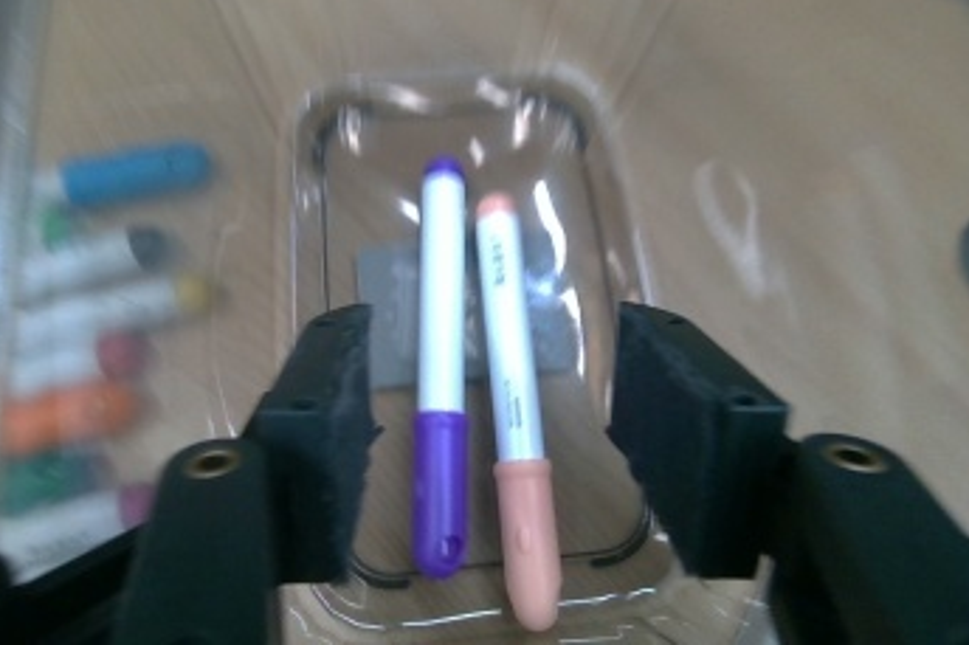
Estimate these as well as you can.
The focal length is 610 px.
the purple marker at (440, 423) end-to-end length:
13.5 cm
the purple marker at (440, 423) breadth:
1.4 cm
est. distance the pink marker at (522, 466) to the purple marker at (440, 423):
2.7 cm
